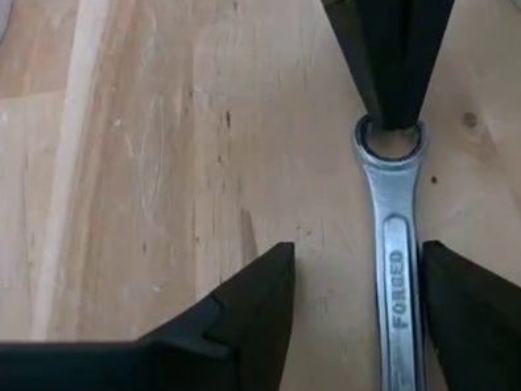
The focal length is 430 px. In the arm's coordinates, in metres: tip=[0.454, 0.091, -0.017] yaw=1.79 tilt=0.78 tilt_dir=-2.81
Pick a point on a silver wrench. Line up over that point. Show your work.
Silver wrench: pixel (397, 289)
Spot straight below the gripper: (358, 255)
Error right in the image ≈ 0.009 m
Error up in the image ≈ -0.012 m
Image right, in the arm's axes = (cos(yaw), sin(yaw)) = (cos(1.79), sin(1.79)) = (-0.217, 0.976)
Image up, in the arm's axes = (-sin(yaw), cos(yaw)) = (-0.976, -0.217)
Move = error right × image right + error up × image up = 0.009 × (-0.217, 0.976) + (-0.012) × (-0.976, -0.217) = (0.010, 0.011) m
Goal = tip + move = (0.454, 0.091) + (0.010, 0.011) = (0.464, 0.102) m
Distance to move = √(0.010² + 0.011²) = 0.015 m
Lined up already (within 0.02 m)? 0.015 < 0.02, so yes
